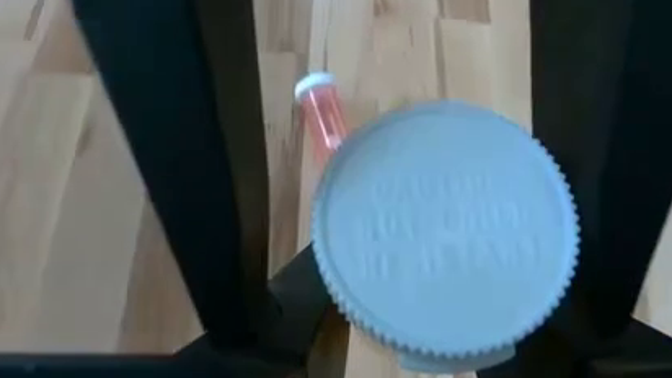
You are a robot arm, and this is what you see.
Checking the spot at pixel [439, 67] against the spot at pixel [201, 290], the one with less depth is the spot at pixel [201, 290].
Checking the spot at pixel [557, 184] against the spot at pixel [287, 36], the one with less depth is the spot at pixel [557, 184].
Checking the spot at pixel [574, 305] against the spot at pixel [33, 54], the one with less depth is the spot at pixel [574, 305].
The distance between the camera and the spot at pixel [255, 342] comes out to 63 mm.
